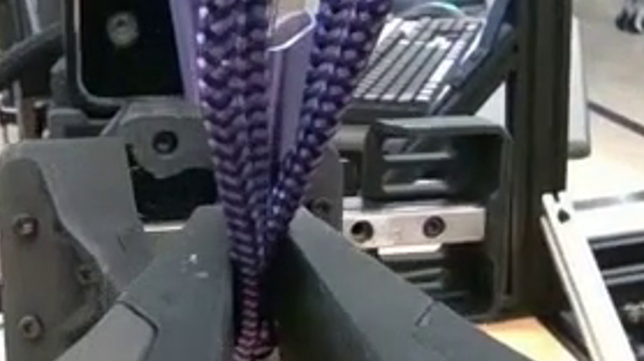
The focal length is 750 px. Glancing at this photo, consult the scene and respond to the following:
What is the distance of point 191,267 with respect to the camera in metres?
0.084

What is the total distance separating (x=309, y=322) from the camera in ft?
0.277

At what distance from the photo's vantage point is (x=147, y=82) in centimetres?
20.0

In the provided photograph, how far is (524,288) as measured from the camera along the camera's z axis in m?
0.648

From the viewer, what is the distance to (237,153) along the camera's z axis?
9.0cm

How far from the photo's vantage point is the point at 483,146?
0.703 feet

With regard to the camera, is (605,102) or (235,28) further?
(605,102)

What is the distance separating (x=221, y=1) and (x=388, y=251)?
13.8 centimetres

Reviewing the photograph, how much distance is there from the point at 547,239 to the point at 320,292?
0.568m

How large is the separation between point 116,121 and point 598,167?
3134 mm

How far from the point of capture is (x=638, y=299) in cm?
67.7

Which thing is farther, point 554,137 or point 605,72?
point 605,72

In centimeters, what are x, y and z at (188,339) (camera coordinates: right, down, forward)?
(-1.2, 1.4, 6.8)

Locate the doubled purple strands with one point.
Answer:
(242, 306)

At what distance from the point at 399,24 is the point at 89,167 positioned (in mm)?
1115

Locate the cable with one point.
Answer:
(276, 3)

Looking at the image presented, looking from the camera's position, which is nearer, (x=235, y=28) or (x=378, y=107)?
(x=235, y=28)

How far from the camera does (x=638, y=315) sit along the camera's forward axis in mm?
687

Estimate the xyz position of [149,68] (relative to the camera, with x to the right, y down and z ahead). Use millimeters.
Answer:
(-47, -30, 198)
